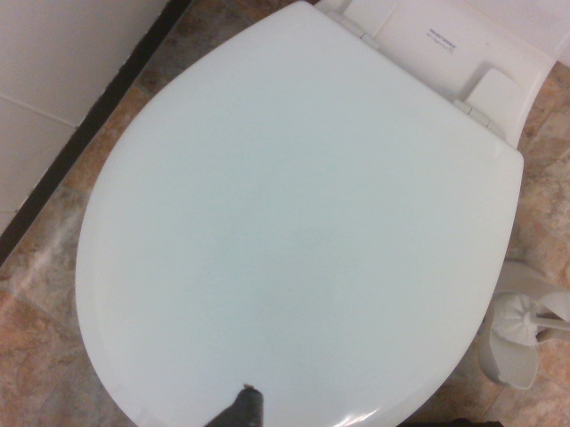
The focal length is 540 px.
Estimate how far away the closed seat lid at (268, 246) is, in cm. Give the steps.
True size ≈ 28.9 cm
Endpoints: (119, 141), (449, 374)
Size in pixels = √((449 − 119)² + (374 − 141)²) = 404 px
Distance from the camera = focal length × true size / size in pixels = 540 × 28.9 / 404 = 38.6 cm
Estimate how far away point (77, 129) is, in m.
0.73
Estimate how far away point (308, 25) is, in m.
0.42
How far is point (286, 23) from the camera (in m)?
0.42
